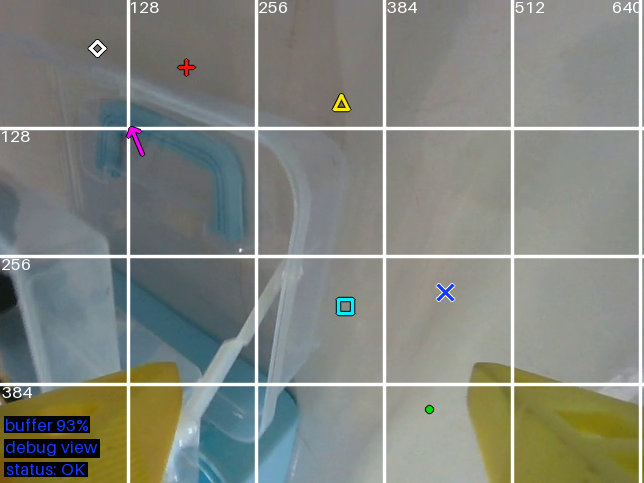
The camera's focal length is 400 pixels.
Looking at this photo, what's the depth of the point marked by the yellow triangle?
16.7 cm
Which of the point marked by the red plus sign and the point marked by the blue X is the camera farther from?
the point marked by the red plus sign
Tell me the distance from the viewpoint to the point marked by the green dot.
19.8 cm
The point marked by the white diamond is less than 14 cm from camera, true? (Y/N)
N
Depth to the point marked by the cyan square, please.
20.5 cm
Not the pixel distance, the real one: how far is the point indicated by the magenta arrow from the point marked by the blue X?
21.5 cm
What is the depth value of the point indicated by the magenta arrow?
25.2 cm
